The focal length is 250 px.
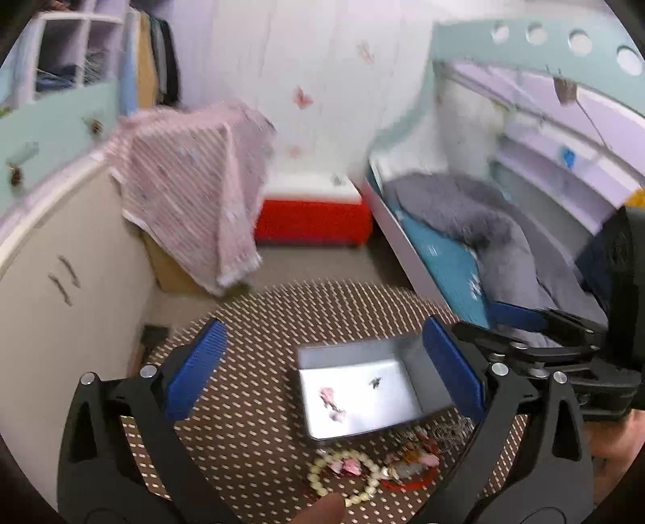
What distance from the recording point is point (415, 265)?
104.7cm

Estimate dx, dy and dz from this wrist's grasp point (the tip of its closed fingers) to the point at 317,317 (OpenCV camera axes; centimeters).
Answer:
(-0.8, 5.8, 20.3)

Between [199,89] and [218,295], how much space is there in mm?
1143

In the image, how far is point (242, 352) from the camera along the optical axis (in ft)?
0.883

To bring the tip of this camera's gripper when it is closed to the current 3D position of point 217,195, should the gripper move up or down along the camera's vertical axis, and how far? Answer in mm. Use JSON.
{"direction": "up", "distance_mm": 224}

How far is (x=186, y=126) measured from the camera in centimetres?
67.4

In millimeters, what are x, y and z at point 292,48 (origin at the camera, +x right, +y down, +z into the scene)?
(-182, -1148, 1070)

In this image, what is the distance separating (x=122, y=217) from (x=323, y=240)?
1.121 metres

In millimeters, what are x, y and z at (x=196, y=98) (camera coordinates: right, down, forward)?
(-718, -847, 1075)

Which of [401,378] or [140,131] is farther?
[140,131]

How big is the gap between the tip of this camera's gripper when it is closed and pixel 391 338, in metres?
0.144

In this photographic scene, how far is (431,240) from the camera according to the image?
1.088 meters

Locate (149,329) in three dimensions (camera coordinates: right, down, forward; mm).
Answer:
(-808, 374, 905)

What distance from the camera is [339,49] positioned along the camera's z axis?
43.76 inches

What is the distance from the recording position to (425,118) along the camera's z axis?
4.733ft

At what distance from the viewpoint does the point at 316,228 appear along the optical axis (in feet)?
4.800

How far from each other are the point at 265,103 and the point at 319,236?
877 millimetres

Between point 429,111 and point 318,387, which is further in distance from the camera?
point 429,111

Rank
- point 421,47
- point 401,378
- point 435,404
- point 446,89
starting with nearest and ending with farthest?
point 435,404 < point 401,378 < point 421,47 < point 446,89

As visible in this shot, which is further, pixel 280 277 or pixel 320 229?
pixel 320 229

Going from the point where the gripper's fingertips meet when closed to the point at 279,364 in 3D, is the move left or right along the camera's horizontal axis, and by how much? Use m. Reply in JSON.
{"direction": "left", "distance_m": 0.052}

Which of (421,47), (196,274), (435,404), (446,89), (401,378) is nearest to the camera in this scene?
(435,404)

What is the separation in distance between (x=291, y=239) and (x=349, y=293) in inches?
44.53

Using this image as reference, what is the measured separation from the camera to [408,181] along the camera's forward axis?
4.480 feet

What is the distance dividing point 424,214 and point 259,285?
0.926 meters

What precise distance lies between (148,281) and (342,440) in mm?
1160

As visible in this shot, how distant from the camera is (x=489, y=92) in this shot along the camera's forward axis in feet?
4.229
